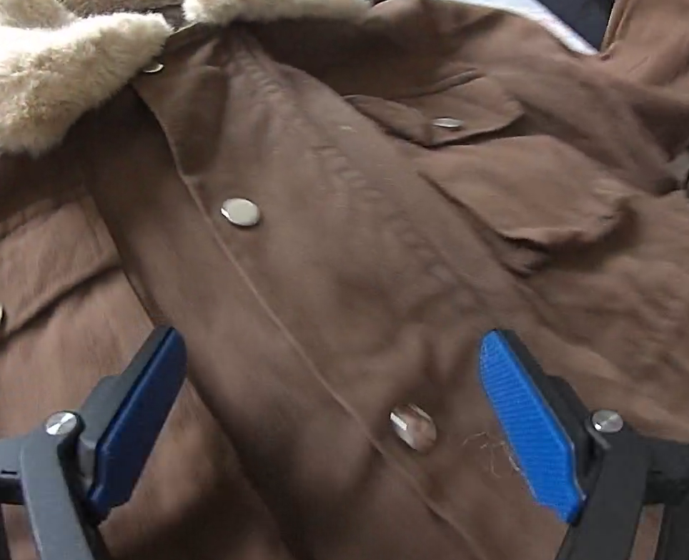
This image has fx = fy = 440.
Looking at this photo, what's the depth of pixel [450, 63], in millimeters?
278 millimeters
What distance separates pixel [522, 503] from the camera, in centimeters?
12.6 centimeters
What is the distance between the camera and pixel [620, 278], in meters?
0.187 meters
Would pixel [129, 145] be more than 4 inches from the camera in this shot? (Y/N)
Y
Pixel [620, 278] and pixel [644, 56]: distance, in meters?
0.238 meters
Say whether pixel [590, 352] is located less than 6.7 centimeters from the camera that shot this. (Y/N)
N
